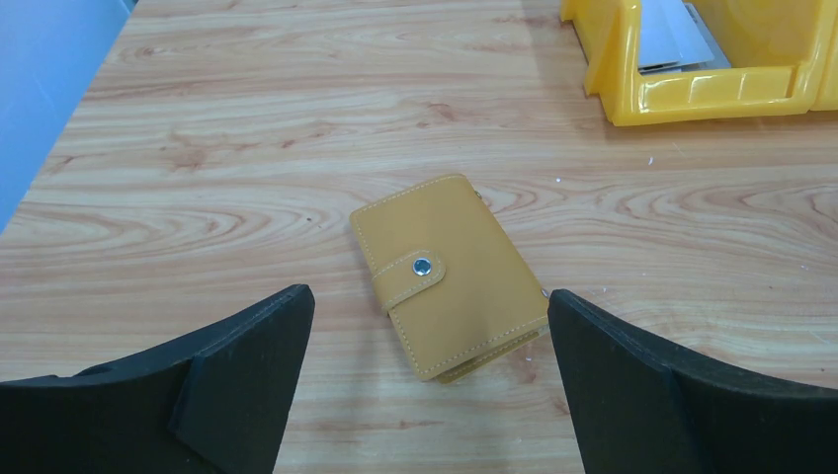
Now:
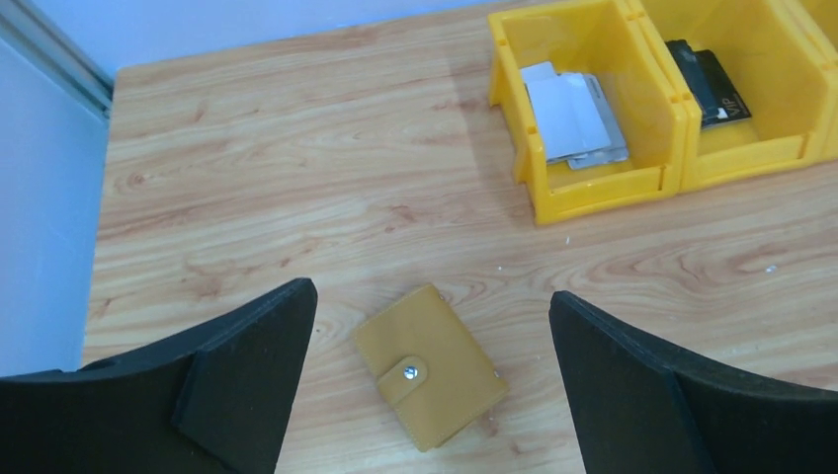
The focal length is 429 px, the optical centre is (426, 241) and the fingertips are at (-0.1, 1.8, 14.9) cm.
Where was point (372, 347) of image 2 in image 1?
[374, 233]
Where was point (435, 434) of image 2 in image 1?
[443, 357]
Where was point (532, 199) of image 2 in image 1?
[607, 106]
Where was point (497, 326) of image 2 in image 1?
[549, 244]
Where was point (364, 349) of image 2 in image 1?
[363, 235]
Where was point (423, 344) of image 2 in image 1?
[444, 239]
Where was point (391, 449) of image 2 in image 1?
[383, 375]
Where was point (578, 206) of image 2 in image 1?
[674, 106]
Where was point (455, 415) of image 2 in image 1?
[477, 332]
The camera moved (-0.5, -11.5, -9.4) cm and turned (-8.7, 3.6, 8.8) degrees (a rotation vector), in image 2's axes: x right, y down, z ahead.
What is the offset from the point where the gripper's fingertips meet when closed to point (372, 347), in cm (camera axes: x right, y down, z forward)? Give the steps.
Same point in image 1: (374, 233)
Lens distortion: small
Without the rotation = (374, 233) rotated by (8.7, -3.6, -8.8) degrees = (340, 177)
Shift in y = 177 − 347 = -170 px
Pixels from centre = 177 − 241 = -64 px
Depth = (focal length × move down − pixels from centre × move ahead) ÷ shift = (429 × (-11.5) − (-64) × (-9.4)) ÷ (-170) = (-4933.5 − 601.6) ÷ (-170) = -5535.1 ÷ (-170) = 32.6 cm
Right of the camera = (x − centre x) × depth ÷ focal length = (372 − 426) × 32.6 ÷ 429 = -4.1 cm
Down from the camera = (y − centre y) × depth ÷ focal length = (347 − 241) × 32.6 ÷ 429 = 8.1 cm
From the fingertips = (right, down, depth) − fingertips = (-4.1, 8.1, 32.6) − (-0.1, 1.8, 14.9) = (-4.0, 6.3, 17.7) cm
Is that point where the fingertips would close? no
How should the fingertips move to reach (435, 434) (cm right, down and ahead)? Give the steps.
Same point in image 1: (443, 357)
Lens distortion: small
Without the rotation = (443, 357) rotated by (8.7, -3.6, -8.8) degrees = (428, 288)
Shift in y = 288 − 434 = -146 px
Pixels from centre = 288 − 241 = 47 px
Depth = (focal length × move down − pixels from centre × move ahead) ÷ shift = (429 × (-11.5) − 47 × (-9.4)) ÷ (-146) = (-4933.5 − (-441.8)) ÷ (-146) = -4491.7 ÷ (-146) = 30.8 cm
Right of the camera ≈ 0.6 cm
Down from the camera ≈ 14.0 cm
From the fingertips = (right, down, depth) − fingertips = (0.6, 14.0, 30.8) − (-0.1, 1.8, 14.9) = (0.7, 12.2, 15.9) cm
Is that point where the fingertips would close? no
